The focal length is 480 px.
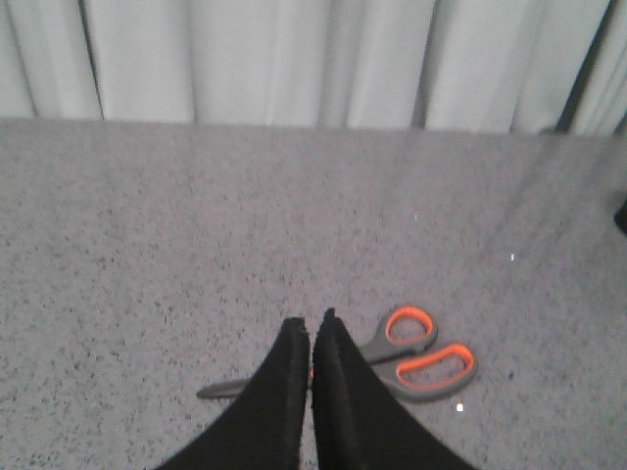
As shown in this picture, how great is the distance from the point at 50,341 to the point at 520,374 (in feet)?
1.126

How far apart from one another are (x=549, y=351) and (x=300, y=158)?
32.3 centimetres

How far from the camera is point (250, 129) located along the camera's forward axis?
1.989 feet

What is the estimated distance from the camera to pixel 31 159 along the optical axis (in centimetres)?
49.4

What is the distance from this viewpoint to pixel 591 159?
0.672 m

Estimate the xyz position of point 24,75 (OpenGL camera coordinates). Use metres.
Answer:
(-0.318, 0.153, -0.533)

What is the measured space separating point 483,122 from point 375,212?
278 millimetres

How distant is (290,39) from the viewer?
54.8 centimetres

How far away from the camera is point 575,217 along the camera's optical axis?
21.64 inches

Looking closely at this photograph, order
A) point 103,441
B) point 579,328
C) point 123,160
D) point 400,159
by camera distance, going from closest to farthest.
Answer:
point 103,441 < point 579,328 < point 123,160 < point 400,159

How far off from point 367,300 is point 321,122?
1.010 ft

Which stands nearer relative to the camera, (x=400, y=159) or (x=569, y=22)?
(x=400, y=159)

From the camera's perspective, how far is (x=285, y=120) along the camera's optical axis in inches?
24.44

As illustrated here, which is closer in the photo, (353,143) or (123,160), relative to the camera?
(123,160)

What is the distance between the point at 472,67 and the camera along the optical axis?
0.623 m

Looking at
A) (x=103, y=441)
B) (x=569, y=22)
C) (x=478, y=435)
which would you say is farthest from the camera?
(x=569, y=22)

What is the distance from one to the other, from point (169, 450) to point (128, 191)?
26.5 cm

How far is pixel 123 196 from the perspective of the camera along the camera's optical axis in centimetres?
47.0

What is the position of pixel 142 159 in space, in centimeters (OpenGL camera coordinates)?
(-18.5, 6.1, -52.2)

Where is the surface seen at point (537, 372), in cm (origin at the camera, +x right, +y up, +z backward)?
(17.1, -12.1, -37.4)

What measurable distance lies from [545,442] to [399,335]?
0.392 ft

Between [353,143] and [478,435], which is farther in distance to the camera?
[353,143]

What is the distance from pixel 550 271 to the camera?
47.0 centimetres
